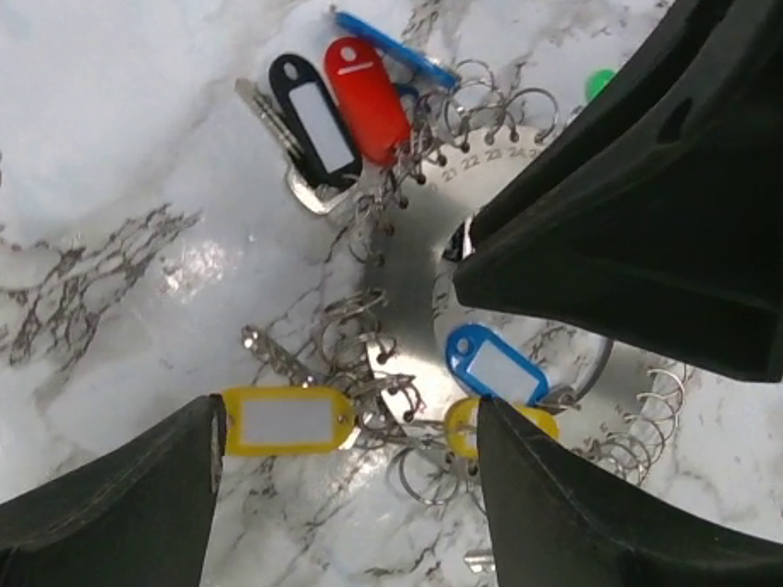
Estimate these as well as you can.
Is pulling the yellow tag seen at 288,421 to the left in the photo a way to move it away from the blue tag seen at 480,358? Yes.
Put a dot at the midpoint of the yellow tag seen at 288,421 and the blue tag seen at 480,358: is the yellow tag seen at 288,421 to the dot's right or left? Left.
